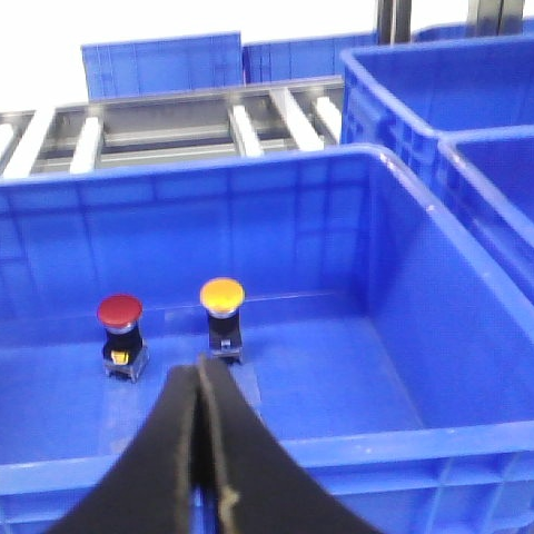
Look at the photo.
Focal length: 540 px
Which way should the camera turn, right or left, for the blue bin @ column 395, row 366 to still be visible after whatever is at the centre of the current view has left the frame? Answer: Right
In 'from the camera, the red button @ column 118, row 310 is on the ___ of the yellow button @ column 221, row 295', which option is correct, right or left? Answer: Left
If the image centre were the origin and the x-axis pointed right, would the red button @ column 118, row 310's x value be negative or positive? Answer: Negative
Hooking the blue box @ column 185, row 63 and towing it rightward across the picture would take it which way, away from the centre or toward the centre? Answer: Toward the centre
